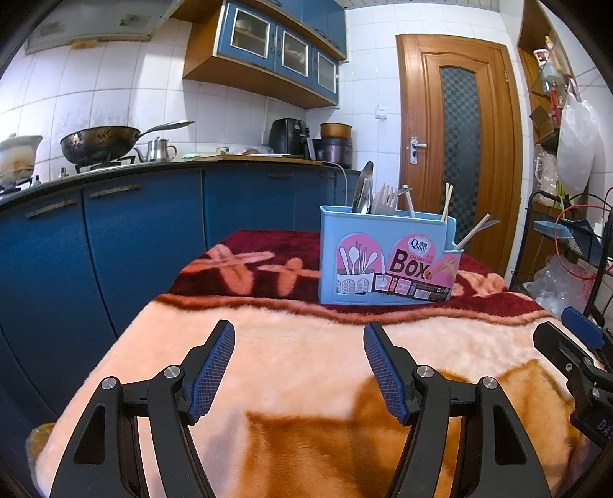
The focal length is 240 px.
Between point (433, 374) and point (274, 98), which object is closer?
point (433, 374)

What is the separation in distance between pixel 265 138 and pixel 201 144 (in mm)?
499

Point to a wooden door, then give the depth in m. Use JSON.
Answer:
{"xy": [456, 154], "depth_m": 1.131}

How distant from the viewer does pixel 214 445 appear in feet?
0.347

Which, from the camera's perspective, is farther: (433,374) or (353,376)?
(353,376)

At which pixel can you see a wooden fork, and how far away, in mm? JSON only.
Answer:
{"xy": [385, 200], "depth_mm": 242}

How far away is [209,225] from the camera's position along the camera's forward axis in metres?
0.735

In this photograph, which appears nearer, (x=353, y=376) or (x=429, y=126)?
(x=353, y=376)

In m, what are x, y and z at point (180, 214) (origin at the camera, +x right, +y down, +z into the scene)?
(-0.364, -0.143, 0.637)

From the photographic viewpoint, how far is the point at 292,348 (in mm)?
197

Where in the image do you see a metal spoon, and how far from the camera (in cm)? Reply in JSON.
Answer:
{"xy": [364, 191], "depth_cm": 27.6}

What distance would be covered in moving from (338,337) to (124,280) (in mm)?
619

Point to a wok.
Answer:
(99, 144)

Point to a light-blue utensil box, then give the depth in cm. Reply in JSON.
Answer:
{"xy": [387, 264], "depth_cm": 25.5}

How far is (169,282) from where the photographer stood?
65.6cm

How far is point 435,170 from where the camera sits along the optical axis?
4.034 feet

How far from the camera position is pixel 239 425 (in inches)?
4.85

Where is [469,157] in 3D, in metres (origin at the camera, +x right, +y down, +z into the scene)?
(1.050, -0.654, 1.090)

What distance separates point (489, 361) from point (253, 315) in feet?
0.819

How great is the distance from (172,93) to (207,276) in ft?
3.763

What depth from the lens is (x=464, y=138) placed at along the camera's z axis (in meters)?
1.064

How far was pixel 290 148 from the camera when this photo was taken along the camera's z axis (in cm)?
122.6
